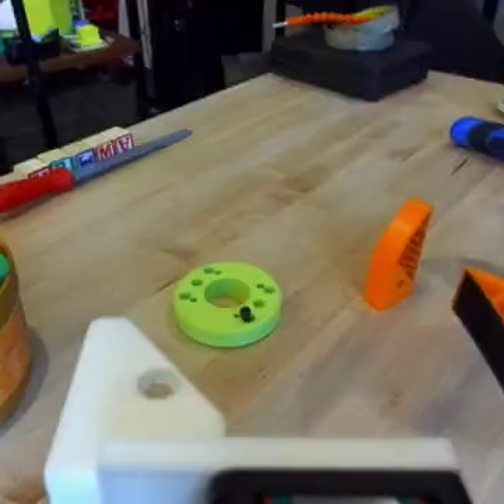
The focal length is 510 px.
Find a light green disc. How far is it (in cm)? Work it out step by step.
Pixel: (228, 296)
Edge pixels: (174, 305), (280, 305)
Size in pixels = 280 - 174 = 106 px
Physical size: about 8.4 cm
Distance from the camera = focal length * physical size / size in pixels = 510 * 8.4 / 106 = 40.4 cm
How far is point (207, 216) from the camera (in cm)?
54.8
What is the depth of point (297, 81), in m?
0.90
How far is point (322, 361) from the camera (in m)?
0.38
